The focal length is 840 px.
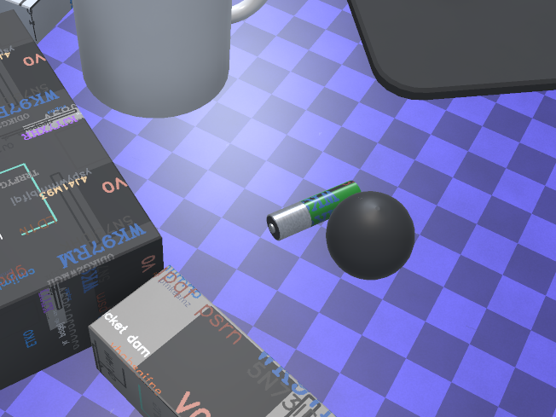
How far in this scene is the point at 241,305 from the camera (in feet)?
1.320

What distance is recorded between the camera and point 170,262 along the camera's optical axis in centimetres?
41.4

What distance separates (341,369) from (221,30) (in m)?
0.190

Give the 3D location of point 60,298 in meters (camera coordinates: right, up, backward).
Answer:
(-0.088, -0.036, -0.341)

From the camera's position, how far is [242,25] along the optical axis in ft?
1.723

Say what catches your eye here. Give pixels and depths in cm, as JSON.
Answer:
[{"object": "mug", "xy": [159, 27], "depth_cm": 42.0}, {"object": "battery", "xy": [309, 211], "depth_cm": 42.3}, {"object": "ball", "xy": [370, 235], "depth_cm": 38.5}]

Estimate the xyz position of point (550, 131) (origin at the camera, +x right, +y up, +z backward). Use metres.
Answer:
(0.158, 0.045, -0.489)

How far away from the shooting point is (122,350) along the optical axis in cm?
34.0

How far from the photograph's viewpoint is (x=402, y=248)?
0.391 m

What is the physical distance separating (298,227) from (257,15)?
6.82 inches

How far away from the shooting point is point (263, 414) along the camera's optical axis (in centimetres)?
32.8

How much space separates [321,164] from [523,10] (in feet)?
0.612

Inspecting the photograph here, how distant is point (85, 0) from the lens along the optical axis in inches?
16.59

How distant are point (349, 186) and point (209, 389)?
0.145 m

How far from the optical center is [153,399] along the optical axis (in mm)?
337
